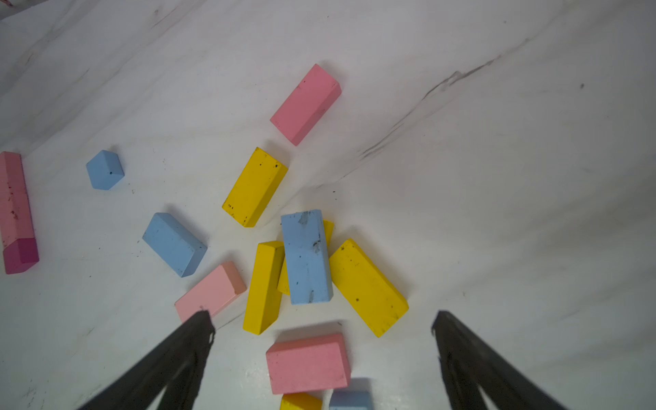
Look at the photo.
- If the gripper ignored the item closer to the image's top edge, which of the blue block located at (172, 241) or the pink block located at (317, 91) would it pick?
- the blue block
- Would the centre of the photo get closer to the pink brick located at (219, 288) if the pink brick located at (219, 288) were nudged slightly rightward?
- yes
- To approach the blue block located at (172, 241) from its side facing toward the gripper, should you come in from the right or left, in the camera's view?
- right
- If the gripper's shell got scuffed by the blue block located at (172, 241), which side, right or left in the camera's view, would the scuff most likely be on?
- left
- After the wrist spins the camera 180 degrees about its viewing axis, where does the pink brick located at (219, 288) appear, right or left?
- right
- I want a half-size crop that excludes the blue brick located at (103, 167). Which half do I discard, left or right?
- left
